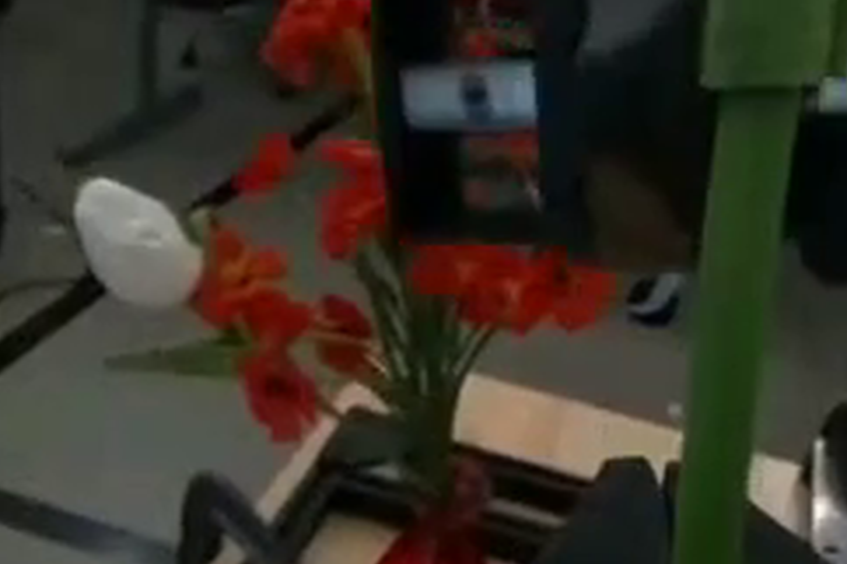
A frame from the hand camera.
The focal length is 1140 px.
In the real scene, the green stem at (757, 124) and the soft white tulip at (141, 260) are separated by 13 inches, point to point.
